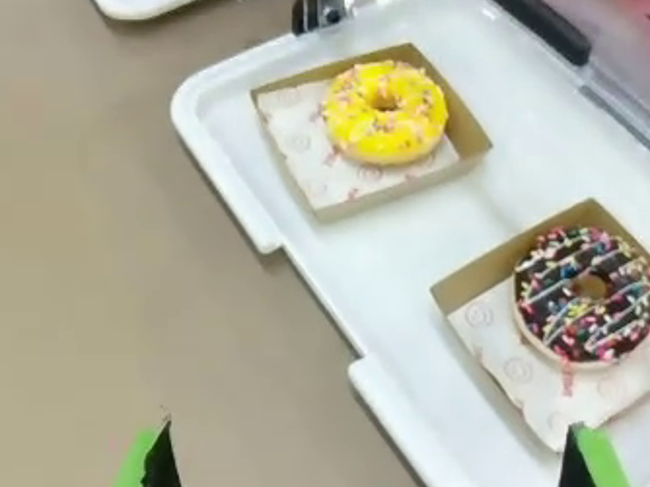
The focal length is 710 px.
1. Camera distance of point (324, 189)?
roughly 50.8 centimetres
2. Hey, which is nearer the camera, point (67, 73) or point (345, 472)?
point (345, 472)
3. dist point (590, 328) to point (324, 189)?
roughly 21.3 centimetres
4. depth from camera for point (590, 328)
roughly 40.0 centimetres
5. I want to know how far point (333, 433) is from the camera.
roughly 41.3 centimetres
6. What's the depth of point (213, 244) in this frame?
roughly 49.3 centimetres
